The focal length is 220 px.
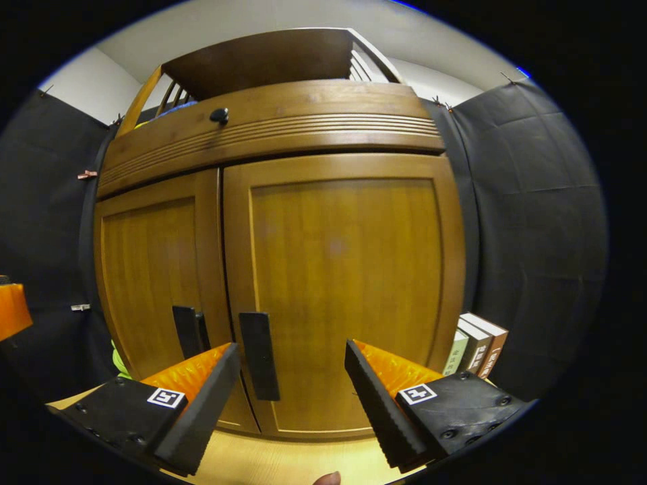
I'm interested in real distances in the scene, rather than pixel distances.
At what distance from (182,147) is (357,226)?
0.254m

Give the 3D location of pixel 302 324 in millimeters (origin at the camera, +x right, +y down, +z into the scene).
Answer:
(-21, 104, 224)

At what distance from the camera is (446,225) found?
223mm

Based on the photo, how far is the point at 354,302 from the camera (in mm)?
225

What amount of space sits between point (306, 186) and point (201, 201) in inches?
4.92

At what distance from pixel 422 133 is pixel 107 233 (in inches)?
19.63

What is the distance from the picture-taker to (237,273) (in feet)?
0.726

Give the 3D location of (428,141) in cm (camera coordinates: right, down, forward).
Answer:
(14.1, -14.5, 22.5)

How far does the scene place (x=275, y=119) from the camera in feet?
0.733

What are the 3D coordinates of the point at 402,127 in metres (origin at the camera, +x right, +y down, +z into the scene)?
(0.107, -0.164, 0.226)

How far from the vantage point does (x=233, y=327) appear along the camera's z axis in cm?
22.2

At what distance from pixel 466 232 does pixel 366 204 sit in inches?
32.95

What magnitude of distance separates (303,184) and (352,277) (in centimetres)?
12.3

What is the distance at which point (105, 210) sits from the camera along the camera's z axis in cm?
21.1

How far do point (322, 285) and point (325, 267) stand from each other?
0.91 inches

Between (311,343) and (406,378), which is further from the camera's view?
(311,343)

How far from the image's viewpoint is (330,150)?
226 mm

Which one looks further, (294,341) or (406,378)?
(294,341)

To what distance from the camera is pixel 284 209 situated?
0.224 metres

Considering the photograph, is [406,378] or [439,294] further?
[439,294]

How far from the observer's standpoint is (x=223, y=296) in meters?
0.219
